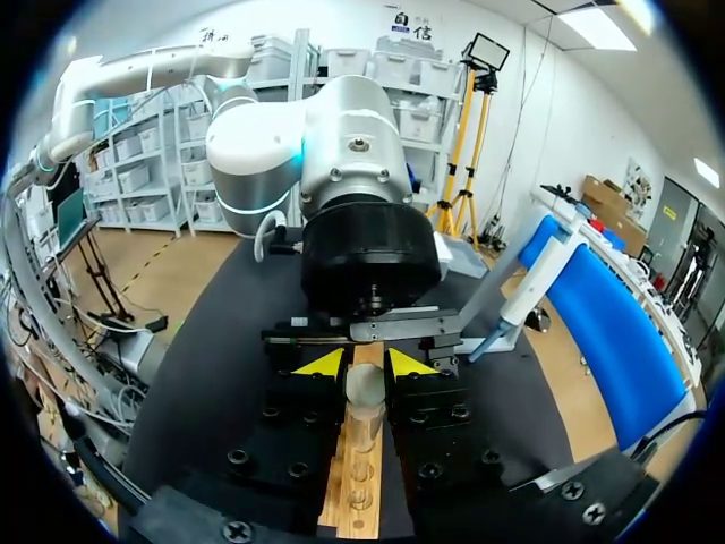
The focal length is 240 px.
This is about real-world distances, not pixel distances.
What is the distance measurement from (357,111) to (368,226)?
0.15m

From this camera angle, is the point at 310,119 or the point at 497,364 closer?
the point at 310,119

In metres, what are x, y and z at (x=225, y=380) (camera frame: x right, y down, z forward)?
(-0.215, 0.175, 0.286)

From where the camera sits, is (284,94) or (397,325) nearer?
(397,325)

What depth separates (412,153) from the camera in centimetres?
204.8

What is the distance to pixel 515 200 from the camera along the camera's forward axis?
7.328 feet

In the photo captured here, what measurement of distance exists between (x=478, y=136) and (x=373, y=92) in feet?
5.94

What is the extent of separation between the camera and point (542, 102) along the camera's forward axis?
1.56m

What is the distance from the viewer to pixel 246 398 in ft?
0.89

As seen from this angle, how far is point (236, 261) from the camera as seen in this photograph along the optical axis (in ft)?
1.72

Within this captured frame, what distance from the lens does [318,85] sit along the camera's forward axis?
5.172ft

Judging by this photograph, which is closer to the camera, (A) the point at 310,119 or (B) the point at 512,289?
(A) the point at 310,119

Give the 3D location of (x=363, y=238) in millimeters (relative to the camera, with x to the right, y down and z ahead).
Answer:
(-2, -10, 91)

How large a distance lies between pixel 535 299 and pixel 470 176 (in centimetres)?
180.7

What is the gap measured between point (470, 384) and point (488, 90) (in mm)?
1943

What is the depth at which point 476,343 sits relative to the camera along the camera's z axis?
1.241 feet

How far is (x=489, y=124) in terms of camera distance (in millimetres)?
1798
